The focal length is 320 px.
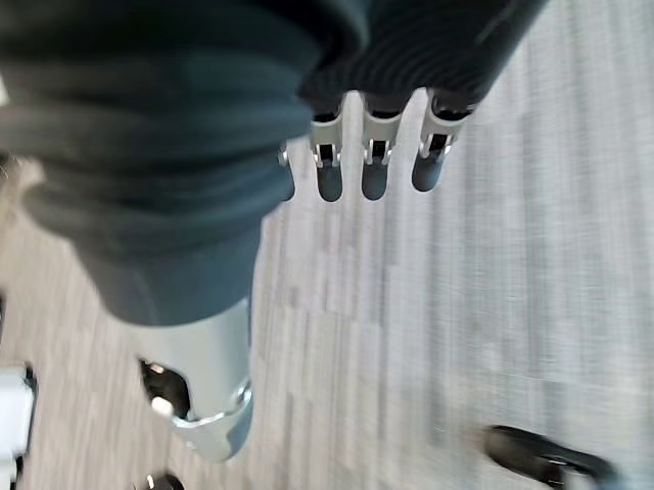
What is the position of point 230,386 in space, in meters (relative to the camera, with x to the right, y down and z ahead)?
(-0.032, 0.049, 0.126)

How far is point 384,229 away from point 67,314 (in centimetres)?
160.4

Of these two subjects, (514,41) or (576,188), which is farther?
(576,188)

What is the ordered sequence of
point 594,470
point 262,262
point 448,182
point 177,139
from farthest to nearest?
point 262,262 > point 448,182 > point 594,470 > point 177,139

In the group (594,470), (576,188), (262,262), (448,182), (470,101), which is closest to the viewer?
(470,101)

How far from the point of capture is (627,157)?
0.49 m

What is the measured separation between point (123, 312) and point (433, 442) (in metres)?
0.66

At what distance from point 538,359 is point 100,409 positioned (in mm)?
1455

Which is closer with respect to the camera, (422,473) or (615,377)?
(615,377)

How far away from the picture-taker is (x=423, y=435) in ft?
1.96

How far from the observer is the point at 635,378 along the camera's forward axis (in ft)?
1.50

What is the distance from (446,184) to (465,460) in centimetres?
50.0

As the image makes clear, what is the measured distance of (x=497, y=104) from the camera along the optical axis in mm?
602

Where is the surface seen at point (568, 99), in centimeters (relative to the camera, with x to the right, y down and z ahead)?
(42.6, -27.2, 53.9)

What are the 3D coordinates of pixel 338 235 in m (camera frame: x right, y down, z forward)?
(0.060, -0.062, 0.752)

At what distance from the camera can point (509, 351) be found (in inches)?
21.46

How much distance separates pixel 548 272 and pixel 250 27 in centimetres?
62.8

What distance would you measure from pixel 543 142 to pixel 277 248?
0.60 m

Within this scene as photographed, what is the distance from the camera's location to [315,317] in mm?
758

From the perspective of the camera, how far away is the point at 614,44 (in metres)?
0.51

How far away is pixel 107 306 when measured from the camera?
7.4 cm

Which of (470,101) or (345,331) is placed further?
(345,331)

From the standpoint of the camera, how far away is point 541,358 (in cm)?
52.1
